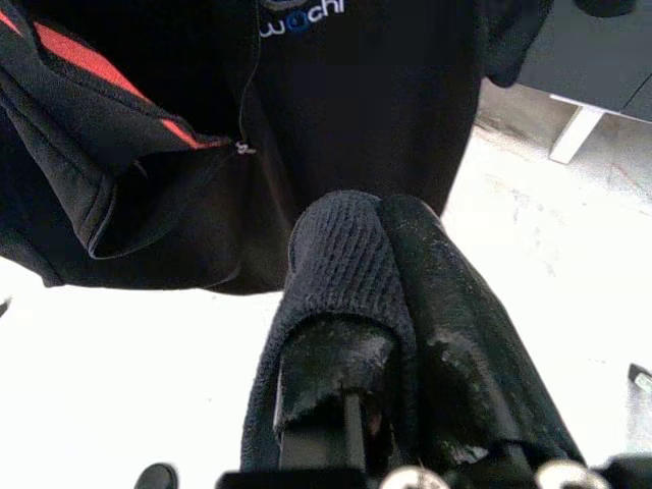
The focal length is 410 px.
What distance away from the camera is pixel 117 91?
145mm

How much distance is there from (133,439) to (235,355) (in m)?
0.207

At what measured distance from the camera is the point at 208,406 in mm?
688

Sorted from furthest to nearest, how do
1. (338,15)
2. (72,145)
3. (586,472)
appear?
(338,15), (72,145), (586,472)

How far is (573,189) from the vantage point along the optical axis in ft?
2.745

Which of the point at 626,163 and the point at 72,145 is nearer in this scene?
the point at 72,145

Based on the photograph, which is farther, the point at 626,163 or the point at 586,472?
the point at 626,163

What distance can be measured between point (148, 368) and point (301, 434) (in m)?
0.753

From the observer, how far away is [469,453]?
68mm

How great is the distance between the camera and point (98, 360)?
29.23 inches

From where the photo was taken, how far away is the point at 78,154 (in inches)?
6.65

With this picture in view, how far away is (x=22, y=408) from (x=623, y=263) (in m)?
1.110

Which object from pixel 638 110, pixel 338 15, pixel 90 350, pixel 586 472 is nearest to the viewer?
pixel 586 472

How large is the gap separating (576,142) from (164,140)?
2.927ft

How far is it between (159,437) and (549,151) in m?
0.937

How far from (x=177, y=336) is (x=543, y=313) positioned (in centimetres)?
65.8

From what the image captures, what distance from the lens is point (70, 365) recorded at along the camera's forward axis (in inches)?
29.22

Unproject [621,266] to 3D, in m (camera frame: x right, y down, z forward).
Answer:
(0.549, 0.052, 0.758)

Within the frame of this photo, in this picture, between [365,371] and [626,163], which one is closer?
[365,371]

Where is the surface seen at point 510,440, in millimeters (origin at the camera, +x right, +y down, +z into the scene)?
(29, 32, 65)

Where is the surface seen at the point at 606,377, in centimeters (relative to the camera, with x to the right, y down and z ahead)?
(45.7, 22.6, 66.6)

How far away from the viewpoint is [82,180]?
0.175 meters

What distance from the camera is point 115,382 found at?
720 mm
